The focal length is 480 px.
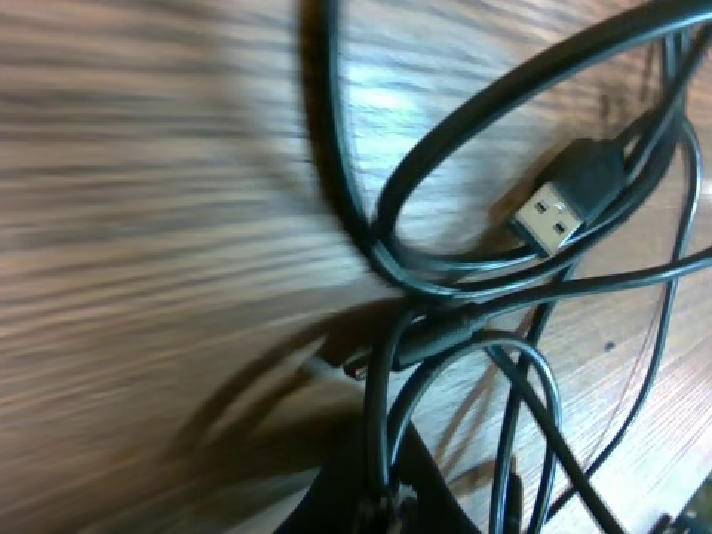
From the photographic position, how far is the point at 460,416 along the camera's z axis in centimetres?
12.0

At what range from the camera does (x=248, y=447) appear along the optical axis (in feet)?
0.263

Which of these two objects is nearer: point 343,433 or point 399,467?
point 399,467

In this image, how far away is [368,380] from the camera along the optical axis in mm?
82

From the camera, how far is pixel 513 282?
0.346ft

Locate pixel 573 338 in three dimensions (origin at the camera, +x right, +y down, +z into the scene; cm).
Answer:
(6.9, 2.3, 14.8)

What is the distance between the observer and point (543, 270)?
0.109 metres

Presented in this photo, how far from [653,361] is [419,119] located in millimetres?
195

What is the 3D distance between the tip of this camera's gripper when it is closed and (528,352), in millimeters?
47

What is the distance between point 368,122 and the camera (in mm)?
73

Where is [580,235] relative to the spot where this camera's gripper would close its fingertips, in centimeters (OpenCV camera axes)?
(4.9, -4.2, 1.7)

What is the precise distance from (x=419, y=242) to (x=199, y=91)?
4.6 centimetres

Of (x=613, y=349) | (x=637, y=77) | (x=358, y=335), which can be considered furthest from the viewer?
(x=613, y=349)

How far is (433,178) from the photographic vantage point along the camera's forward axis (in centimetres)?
8.5

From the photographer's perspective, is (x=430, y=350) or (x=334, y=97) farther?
(x=430, y=350)

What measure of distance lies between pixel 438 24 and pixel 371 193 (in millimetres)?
28

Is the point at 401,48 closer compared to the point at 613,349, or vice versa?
the point at 401,48

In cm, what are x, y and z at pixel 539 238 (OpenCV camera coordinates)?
(4.0, -0.6, 10.2)

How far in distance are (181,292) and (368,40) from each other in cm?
4.3

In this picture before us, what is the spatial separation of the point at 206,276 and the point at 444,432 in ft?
0.254

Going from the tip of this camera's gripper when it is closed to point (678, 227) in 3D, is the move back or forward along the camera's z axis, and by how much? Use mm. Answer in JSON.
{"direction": "forward", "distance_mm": 77}

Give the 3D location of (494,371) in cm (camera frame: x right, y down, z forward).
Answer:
(3.6, 2.7, 12.3)

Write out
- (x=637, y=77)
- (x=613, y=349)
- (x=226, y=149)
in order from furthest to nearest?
1. (x=613, y=349)
2. (x=637, y=77)
3. (x=226, y=149)

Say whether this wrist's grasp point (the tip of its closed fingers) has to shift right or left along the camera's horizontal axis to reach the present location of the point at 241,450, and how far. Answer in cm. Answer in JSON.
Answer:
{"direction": "left", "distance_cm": 2.4}

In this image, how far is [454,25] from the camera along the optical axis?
3.02 inches

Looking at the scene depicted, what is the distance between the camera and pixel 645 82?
0.122 m
